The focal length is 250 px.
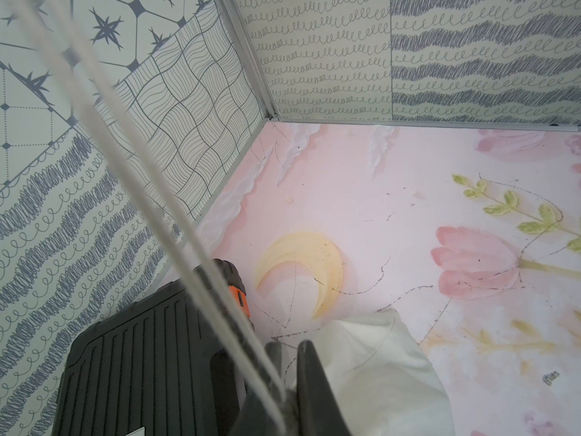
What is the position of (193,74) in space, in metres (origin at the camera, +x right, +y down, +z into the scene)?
(-0.200, -0.279, 0.514)

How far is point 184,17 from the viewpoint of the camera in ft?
1.56

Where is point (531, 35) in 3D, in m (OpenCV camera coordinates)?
(0.371, -0.264, 0.383)

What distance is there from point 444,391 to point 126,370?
39.1 cm

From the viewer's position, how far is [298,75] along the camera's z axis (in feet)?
2.03

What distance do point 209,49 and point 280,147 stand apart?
24.4 cm

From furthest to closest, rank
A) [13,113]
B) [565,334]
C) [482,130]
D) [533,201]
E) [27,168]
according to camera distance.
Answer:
1. [482,130]
2. [533,201]
3. [27,168]
4. [13,113]
5. [565,334]

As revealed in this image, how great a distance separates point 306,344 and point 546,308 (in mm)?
356

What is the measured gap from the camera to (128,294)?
48.7 centimetres

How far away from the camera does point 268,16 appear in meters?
0.54

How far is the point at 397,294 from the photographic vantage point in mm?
352

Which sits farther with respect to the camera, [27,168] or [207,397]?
[27,168]

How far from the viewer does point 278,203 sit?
512 mm

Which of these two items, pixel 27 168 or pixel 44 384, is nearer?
pixel 27 168

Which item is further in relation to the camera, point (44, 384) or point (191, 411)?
point (44, 384)

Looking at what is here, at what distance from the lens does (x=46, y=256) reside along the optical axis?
0.37m

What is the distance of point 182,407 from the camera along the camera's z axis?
28.6 centimetres

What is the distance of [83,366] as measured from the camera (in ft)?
1.18

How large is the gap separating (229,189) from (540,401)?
56.6 cm

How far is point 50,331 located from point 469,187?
69.1cm

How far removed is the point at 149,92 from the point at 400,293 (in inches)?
20.40

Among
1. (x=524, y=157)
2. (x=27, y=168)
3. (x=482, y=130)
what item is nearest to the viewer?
(x=27, y=168)

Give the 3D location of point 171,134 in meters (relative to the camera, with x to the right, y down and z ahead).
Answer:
(-0.237, -0.157, 0.498)
